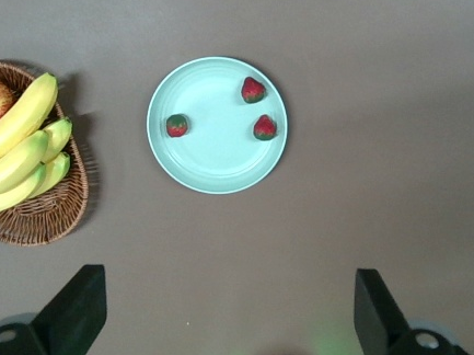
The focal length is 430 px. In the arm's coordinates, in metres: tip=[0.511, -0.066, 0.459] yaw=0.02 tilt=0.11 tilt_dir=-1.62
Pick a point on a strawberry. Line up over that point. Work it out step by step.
Strawberry: pixel (252, 89)
Going straight down, the gripper lands at: (252, 114)
Error right in the image: about 0.002 m
Error up in the image: about 0.038 m
Image right, in the arm's axes = (cos(yaw), sin(yaw)) = (cos(0.02), sin(0.02)) = (1.000, 0.020)
Image up, in the arm's axes = (-sin(yaw), cos(yaw)) = (-0.020, 1.000)
Move = error right * image right + error up * image up = 0.002 * (1.000, 0.020) + 0.038 * (-0.020, 1.000) = (0.001, 0.038) m
Goal = tip + move = (0.511, -0.066) + (0.001, 0.038) = (0.512, -0.028) m
Distance to move = sqrt(0.001^2 + 0.038^2) = 0.038 m
Lined up before the move (within 0.02 m)? 0.038 >= 0.02, so no
